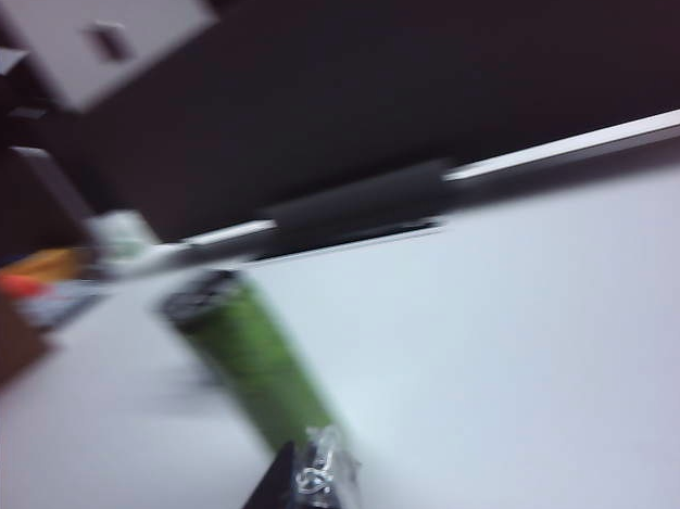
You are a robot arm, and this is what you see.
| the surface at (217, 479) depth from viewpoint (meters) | 0.381 |
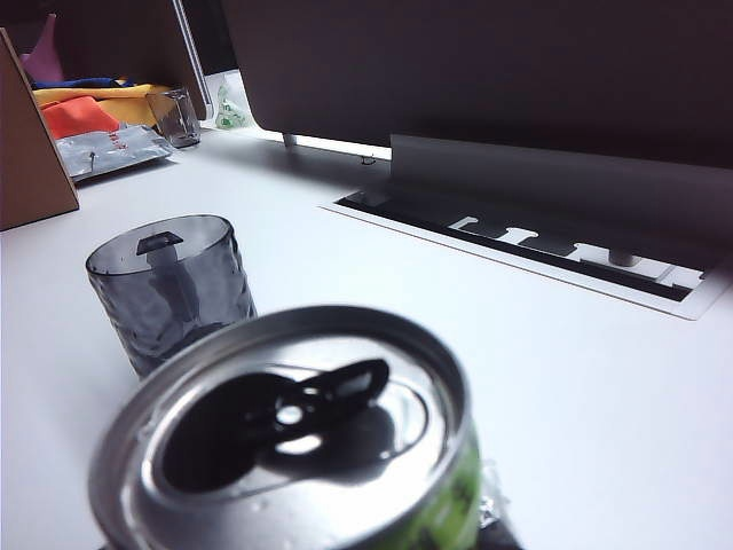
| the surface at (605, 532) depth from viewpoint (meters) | 0.202 |
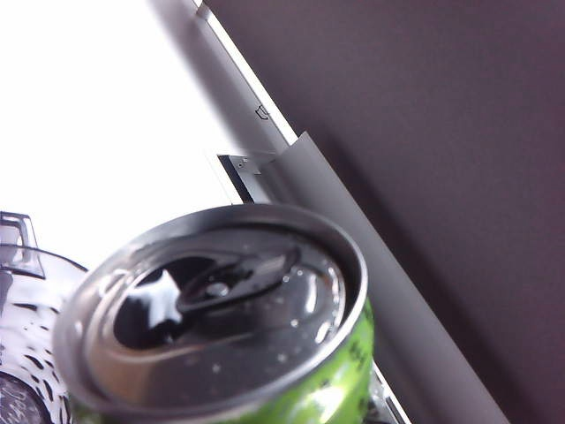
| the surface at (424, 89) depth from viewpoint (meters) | 0.401 |
